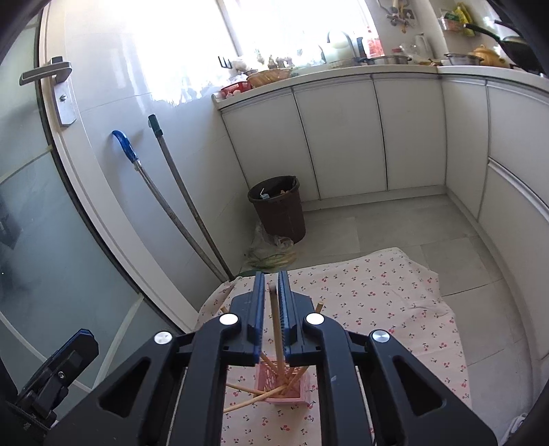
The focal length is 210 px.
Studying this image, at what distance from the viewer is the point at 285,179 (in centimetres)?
110.7

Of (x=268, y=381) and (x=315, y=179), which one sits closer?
(x=268, y=381)

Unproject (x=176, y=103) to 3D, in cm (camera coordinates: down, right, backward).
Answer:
(-50.0, -37.8, -68.6)

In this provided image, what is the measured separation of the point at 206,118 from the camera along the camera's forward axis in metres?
0.89

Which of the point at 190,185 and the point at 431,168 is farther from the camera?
the point at 431,168

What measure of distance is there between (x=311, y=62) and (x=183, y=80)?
1.00 meters

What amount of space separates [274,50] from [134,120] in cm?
130.5

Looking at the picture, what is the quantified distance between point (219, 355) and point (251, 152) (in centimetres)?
115.0

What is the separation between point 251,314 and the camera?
0.276 feet

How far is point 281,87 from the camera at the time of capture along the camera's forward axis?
33.94 inches

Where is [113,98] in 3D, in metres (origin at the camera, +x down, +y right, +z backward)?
(-0.378, -0.463, -0.401)

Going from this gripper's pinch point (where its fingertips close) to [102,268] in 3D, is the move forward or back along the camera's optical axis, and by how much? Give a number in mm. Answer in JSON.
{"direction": "forward", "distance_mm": 183}

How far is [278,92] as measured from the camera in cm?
88.9

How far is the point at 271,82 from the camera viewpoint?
93.4 cm

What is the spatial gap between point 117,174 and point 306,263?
2.724 ft

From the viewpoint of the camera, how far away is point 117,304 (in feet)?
1.08

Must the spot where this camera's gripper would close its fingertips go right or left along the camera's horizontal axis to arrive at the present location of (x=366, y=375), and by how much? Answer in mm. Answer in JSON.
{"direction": "right", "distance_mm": 34}

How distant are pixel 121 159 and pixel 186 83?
1.763 ft

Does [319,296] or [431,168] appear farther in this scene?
[431,168]

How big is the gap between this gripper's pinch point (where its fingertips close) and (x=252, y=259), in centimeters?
93.5

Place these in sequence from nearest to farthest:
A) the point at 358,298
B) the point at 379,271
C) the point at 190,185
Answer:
the point at 358,298, the point at 379,271, the point at 190,185

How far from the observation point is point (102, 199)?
31.4cm

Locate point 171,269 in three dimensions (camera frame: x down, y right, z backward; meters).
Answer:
(0.137, -0.318, -0.614)

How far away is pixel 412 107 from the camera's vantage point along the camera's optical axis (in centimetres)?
75.4

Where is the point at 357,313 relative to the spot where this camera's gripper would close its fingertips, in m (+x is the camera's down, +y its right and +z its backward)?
(0.150, 0.187, -0.276)

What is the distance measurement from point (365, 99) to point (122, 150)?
1.02m

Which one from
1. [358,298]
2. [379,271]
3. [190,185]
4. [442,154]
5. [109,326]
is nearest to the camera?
[109,326]
